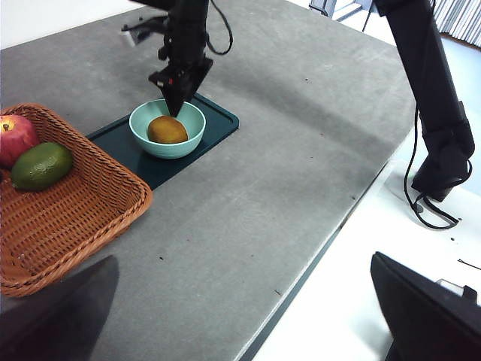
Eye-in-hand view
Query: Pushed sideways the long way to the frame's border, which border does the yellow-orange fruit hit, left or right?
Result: Right.
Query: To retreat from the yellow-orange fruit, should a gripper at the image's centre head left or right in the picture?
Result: Right.
